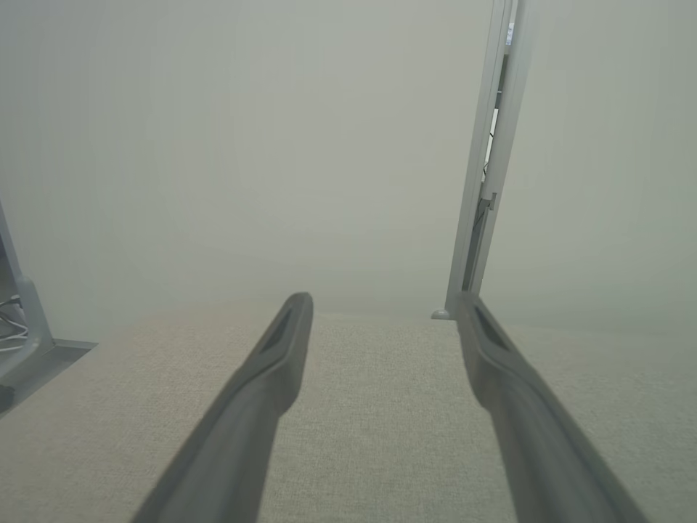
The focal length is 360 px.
How big is the depth gap between pixel (577, 120) and pixel (507, 355)? Approximately 0.53 m.
nearer the camera? pixel (597, 114) or pixel (534, 384) Pixel (534, 384) is closer.
What's the distance to pixel (65, 357) from the camera position? Somewhere near 0.96 m.
From this vantage point, how far off is pixel (62, 392)? About 0.35 m.
Estimate the distance that separates pixel (62, 392) and pixel (65, 357). I get 0.77 m.
How far from the camera would you say pixel (13, 317) is? 1.15 m or so.
Report the point-to-point distance between pixel (13, 317) and pixel (577, 120). The distance is about 1.59 m.
Measure pixel (534, 384) to pixel (597, 114), straight line. About 0.73 m.
